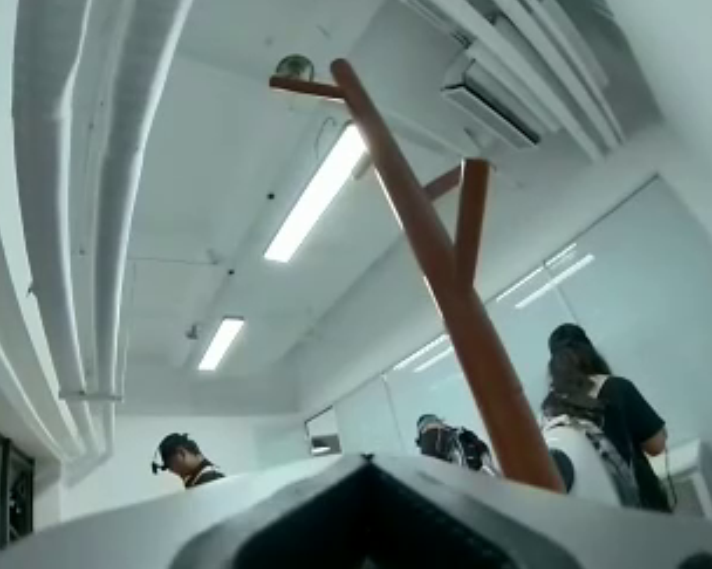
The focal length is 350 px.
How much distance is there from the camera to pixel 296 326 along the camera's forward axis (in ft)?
14.412

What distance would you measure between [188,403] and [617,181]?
500.1 cm

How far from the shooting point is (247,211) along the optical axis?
2689 millimetres

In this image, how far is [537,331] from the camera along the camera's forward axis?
266.6cm

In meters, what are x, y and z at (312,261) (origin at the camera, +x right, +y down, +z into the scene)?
(-0.422, -0.229, 3.410)

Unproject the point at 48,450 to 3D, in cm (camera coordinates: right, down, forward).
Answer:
(-260.5, 140.2, 226.6)

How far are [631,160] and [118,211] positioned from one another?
3042mm

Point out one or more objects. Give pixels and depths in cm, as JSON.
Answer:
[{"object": "pole", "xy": [443, 300], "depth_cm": 24.4}]

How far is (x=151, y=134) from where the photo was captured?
1.899 m

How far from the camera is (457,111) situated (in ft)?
7.873

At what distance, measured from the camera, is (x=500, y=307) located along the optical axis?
2934 millimetres

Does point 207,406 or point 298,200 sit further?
point 207,406

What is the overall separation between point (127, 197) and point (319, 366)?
3.925 m

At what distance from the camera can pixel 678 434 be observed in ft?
5.888

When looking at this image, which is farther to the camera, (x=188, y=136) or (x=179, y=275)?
(x=179, y=275)

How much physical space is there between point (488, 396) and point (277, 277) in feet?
11.032

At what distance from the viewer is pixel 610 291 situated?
2.252m

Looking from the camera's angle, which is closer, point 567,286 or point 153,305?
point 567,286
